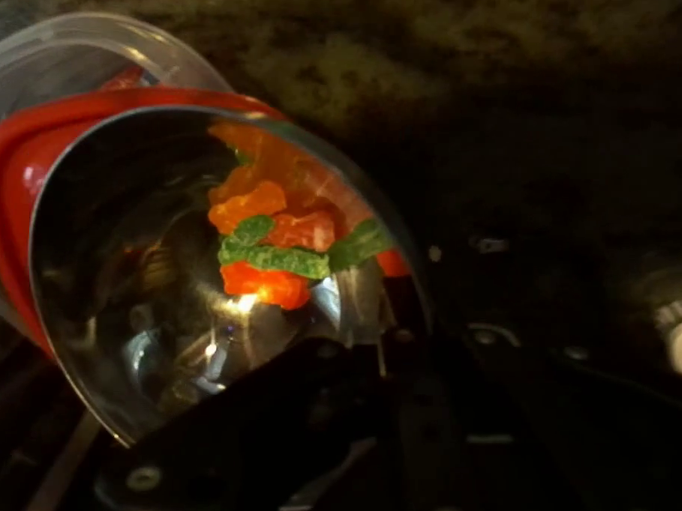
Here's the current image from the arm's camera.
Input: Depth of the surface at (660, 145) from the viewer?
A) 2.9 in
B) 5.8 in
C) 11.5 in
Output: C
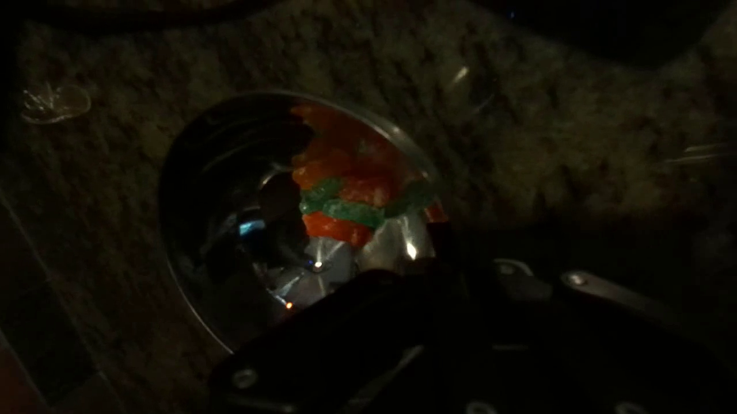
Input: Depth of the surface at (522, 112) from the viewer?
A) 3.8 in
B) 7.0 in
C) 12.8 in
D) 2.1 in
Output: B
